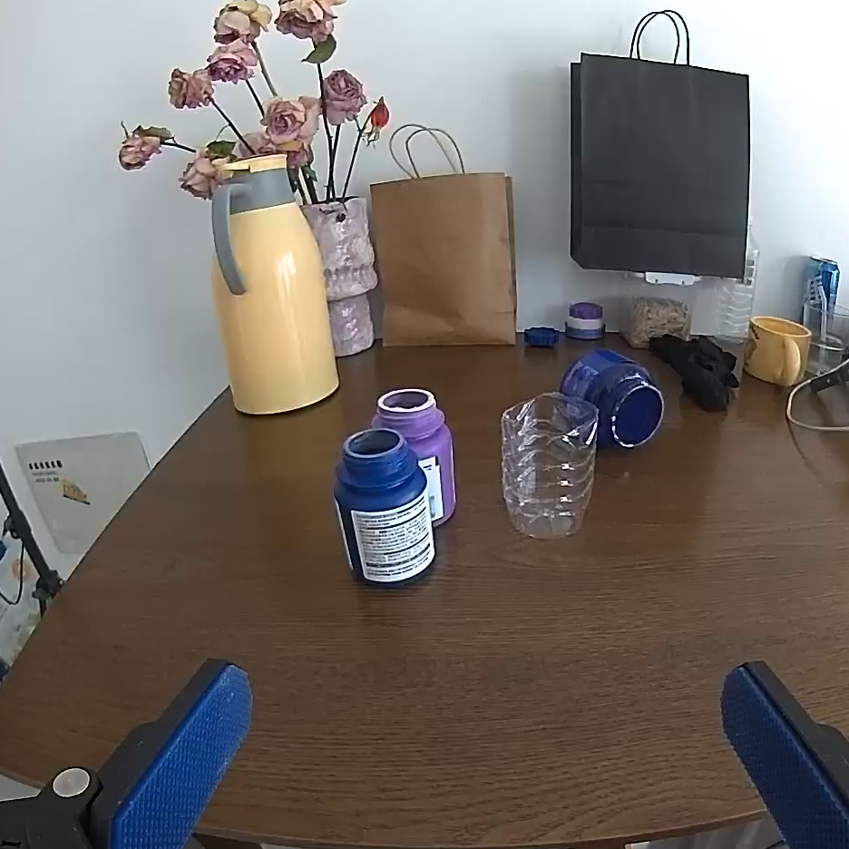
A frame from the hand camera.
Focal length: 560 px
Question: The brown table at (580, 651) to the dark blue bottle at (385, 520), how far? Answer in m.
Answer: ~0.146 metres

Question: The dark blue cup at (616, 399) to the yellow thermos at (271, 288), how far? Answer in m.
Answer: ~0.390 metres

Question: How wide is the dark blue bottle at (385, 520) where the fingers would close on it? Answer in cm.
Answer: 5.9 centimetres

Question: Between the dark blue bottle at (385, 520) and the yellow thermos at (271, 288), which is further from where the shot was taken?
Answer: The yellow thermos sits farther back.

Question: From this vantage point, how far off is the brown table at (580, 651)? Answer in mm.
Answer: Somewhere near 329 millimetres.

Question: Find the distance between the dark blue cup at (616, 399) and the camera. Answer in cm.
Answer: Depth: 48.8 centimetres.

